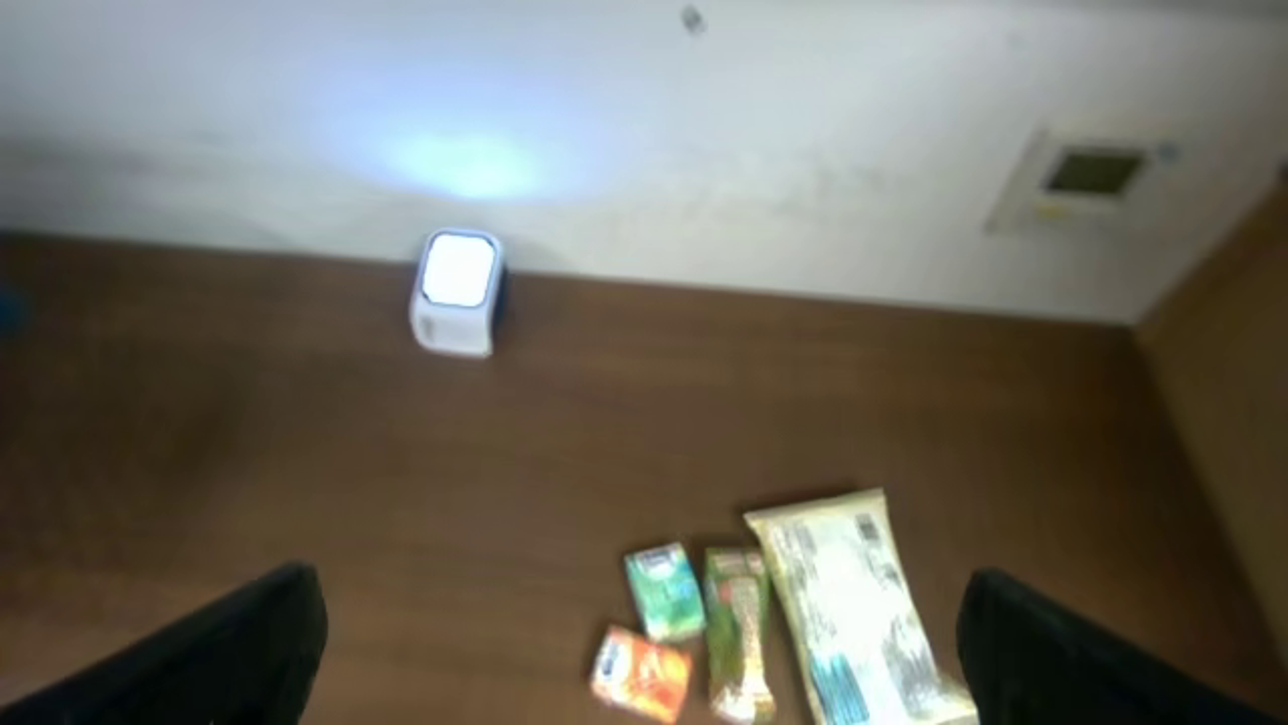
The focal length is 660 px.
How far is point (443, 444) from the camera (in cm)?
70.0
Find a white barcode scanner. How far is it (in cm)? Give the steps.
Pixel: (463, 262)
Edges: (448, 354), (465, 230)
Size in pixels = sqrt((465 - 448)^2 + (354 - 230)^2) = 125 px
Real size ≈ 14.5 cm
Distance from the camera = focal length * real size / size in pixels = 660 * 14.5 / 125 = 76.6 cm
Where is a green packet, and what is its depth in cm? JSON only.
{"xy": [735, 576], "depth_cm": 56.6}
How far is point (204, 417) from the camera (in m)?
0.714
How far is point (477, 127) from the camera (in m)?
0.690
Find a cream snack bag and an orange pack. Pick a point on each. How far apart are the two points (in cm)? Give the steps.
Cream snack bag: at (874, 681), depth ≈ 52.2 cm
Orange pack: at (640, 667), depth ≈ 54.3 cm
Offset in the image plane ≈ 18.8 cm
Depth offset = 54.3 - 52.2 = 2.1 cm
Total distance = sqrt(offset in the image plane^2 + depth offset^2) = sqrt(18.8^2 + 2.1^2) = 18.9 cm
